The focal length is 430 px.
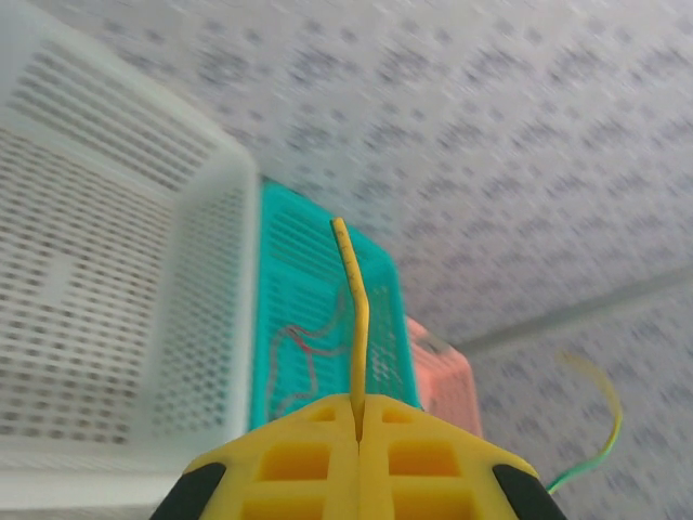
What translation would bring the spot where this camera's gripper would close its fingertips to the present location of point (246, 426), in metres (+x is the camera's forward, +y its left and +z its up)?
(0.244, 0.085, -0.097)

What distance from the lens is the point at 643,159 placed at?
0.534 m

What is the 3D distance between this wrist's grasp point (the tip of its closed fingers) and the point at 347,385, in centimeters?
53.0

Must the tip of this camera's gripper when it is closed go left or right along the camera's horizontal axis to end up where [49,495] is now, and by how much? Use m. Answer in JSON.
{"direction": "left", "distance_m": 0.163}

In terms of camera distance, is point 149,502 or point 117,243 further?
point 117,243

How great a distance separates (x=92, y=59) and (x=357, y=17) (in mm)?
237

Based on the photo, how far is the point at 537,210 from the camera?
607 mm

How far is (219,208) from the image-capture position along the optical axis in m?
0.457

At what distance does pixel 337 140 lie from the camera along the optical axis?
0.484 m

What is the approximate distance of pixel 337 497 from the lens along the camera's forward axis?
5.6 cm

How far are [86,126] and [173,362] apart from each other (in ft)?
0.804

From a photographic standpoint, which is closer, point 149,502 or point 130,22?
point 149,502

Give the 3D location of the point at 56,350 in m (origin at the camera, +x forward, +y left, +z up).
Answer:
(0.341, 0.240, -0.073)

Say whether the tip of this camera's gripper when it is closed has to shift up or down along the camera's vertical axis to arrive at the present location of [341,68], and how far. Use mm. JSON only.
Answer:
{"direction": "up", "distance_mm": 222}

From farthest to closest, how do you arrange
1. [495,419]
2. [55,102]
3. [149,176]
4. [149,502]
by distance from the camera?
1. [495,419]
2. [149,176]
3. [55,102]
4. [149,502]

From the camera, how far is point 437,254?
682 mm

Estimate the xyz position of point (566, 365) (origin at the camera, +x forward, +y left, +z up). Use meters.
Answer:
(0.838, -0.427, -0.208)

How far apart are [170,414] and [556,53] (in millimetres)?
489

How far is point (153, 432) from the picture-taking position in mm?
360

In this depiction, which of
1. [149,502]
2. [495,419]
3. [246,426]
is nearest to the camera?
[149,502]

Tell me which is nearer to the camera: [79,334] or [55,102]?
[79,334]

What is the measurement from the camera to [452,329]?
0.925m

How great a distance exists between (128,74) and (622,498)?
0.923 meters

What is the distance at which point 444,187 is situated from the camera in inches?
21.94

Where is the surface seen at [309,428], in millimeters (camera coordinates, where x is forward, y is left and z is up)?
(75, 8, -30)

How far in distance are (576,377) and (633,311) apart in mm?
165

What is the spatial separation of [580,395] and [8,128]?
936 mm
